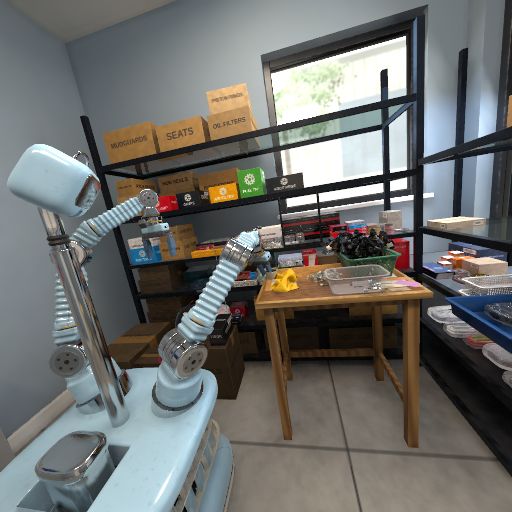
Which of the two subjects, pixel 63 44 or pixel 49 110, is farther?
pixel 63 44

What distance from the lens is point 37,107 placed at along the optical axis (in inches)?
57.67

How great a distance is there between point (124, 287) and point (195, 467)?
172.9 cm

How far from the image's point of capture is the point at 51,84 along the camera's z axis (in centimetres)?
157.2

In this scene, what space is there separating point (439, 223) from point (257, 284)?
99.6 cm

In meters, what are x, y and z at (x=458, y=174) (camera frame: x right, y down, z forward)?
(1.306, -0.526, 1.376)

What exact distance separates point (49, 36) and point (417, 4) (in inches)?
100.41

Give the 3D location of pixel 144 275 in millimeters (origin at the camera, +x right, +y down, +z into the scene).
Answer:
(-807, 141, 1544)

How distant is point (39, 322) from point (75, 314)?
1219mm

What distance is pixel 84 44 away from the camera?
168.2cm

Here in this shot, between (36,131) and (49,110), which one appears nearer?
(36,131)

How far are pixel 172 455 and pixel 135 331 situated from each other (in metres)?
1.119

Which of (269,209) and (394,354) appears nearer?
(394,354)

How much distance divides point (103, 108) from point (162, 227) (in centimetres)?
171.9

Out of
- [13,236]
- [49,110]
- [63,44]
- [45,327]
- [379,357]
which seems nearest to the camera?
[379,357]

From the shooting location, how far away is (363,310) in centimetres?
135.1

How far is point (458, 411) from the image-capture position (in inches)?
40.21

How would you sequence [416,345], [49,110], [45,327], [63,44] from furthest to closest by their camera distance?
[63,44] > [49,110] > [45,327] > [416,345]

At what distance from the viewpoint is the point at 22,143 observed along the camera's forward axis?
135.9cm

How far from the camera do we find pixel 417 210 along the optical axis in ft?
3.670

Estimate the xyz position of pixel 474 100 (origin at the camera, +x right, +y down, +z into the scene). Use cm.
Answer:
(132.8, -94.5, 129.6)

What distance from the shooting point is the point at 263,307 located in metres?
0.840

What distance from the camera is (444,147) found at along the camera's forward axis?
1445mm
